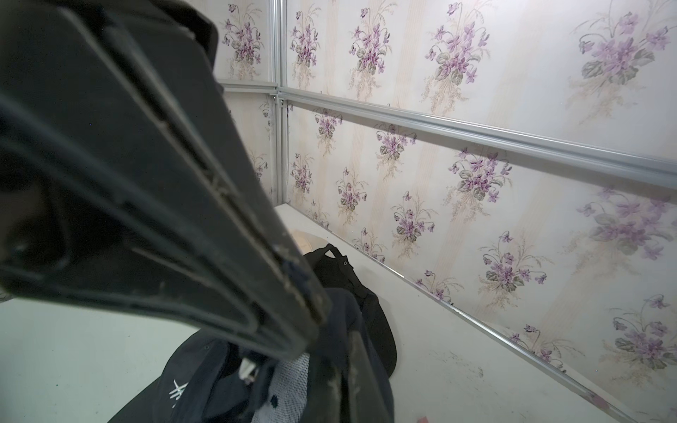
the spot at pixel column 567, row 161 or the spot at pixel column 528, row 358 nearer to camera The spot at pixel column 567, row 161.
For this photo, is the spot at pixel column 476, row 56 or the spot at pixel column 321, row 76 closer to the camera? The spot at pixel column 476, row 56.
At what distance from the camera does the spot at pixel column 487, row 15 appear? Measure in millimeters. About 430mm.
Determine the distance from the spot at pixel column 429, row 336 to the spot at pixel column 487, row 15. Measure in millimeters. About 594mm.
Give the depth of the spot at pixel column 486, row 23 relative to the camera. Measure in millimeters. About 434mm.
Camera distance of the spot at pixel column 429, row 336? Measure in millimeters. About 509mm.
